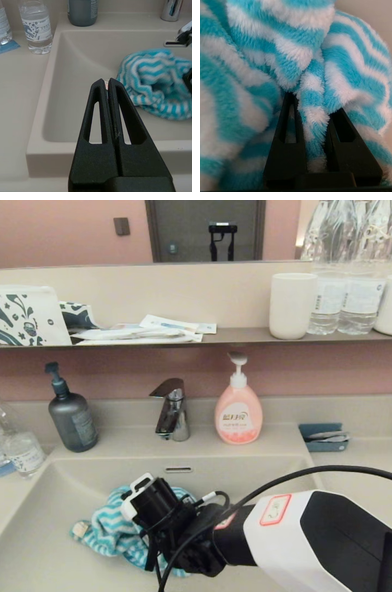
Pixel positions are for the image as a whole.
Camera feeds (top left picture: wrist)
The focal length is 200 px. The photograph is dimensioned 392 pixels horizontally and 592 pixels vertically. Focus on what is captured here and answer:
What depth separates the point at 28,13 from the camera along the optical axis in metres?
0.408

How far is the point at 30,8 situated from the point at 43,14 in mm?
29

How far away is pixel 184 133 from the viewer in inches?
15.33

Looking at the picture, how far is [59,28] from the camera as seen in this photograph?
18.37 inches

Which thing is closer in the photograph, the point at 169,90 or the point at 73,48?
the point at 169,90

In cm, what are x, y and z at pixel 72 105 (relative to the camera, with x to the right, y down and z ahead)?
(-4.4, 1.9, 36.1)

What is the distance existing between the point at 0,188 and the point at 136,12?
513mm

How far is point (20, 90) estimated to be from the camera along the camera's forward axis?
0.373 metres

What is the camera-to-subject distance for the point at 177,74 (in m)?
0.370

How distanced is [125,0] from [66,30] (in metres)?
0.190

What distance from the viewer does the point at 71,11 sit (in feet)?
1.495

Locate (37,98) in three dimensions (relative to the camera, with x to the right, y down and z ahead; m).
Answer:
(-0.108, 0.004, 0.358)

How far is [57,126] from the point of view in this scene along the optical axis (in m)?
0.291

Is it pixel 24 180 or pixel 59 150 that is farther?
pixel 24 180

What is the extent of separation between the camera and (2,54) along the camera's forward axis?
46.5 centimetres

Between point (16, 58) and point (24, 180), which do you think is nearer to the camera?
point (24, 180)

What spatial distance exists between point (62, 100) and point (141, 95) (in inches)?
6.02
